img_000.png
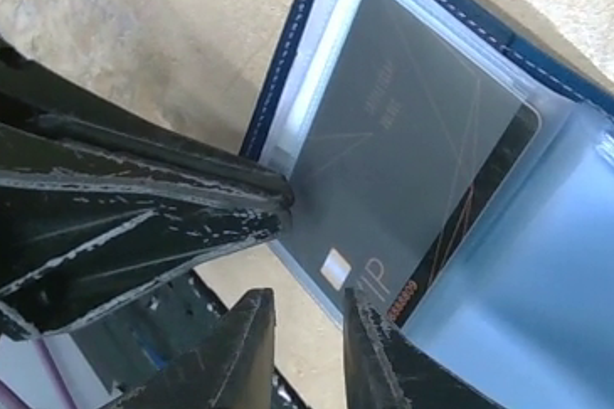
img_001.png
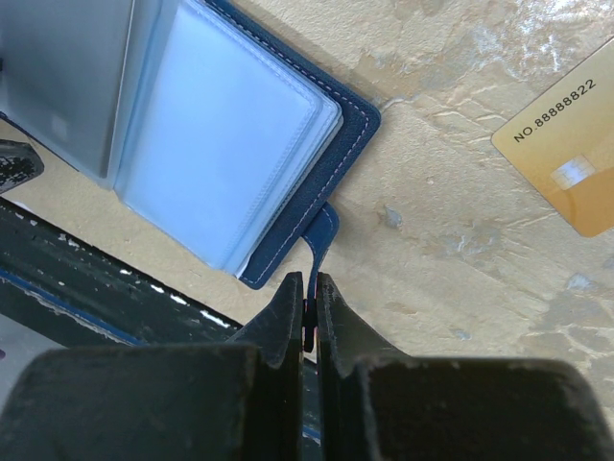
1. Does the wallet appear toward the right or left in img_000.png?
right
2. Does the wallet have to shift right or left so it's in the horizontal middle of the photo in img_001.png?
right
